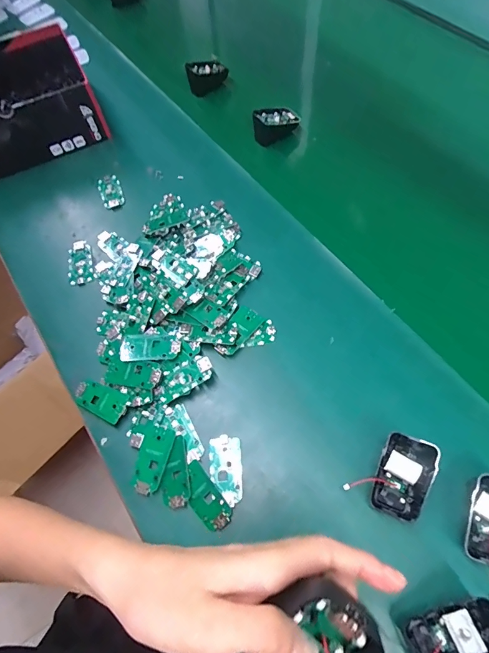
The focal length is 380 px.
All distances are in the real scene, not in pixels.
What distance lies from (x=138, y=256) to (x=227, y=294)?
13.4 centimetres

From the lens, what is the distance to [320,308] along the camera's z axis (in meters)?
0.443

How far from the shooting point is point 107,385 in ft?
1.347

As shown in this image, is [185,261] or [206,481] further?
[185,261]

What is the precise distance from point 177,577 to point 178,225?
0.406 metres

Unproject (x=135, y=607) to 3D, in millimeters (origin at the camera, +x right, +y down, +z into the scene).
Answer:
(-53, 136, 183)

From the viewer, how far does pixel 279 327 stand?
432 mm

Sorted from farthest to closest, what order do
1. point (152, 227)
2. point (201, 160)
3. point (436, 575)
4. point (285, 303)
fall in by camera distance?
point (201, 160)
point (152, 227)
point (285, 303)
point (436, 575)

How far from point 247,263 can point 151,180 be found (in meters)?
0.219

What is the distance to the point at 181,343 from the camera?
41.5cm

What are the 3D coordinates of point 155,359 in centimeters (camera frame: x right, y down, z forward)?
(-9.5, 3.6, 40.2)

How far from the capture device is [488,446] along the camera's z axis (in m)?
0.360

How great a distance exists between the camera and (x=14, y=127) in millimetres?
542

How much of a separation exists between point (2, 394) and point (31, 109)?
558 millimetres

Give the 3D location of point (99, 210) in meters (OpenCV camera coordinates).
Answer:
(-0.206, -0.164, 0.533)

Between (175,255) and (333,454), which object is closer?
(333,454)

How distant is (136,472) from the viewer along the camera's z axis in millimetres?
367

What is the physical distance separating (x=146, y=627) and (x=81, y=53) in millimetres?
908

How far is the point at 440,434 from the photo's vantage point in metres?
0.373

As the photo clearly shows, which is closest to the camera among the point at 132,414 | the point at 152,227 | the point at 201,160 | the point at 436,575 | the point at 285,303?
the point at 436,575

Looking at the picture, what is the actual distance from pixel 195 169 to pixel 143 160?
8.0 centimetres

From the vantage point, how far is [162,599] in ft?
0.594

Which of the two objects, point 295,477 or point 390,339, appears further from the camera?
point 390,339
